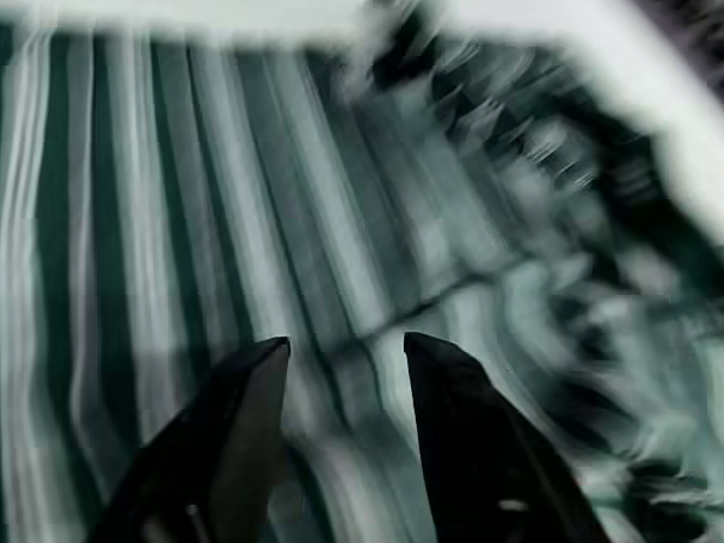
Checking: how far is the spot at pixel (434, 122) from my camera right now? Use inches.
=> 9.1 in.
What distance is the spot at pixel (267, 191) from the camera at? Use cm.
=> 16.9 cm.
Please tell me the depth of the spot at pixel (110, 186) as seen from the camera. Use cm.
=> 14.6 cm.
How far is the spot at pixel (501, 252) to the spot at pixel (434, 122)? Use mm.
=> 92 mm.
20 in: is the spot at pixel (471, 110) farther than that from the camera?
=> No.
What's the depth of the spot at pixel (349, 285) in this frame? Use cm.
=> 15.9 cm.
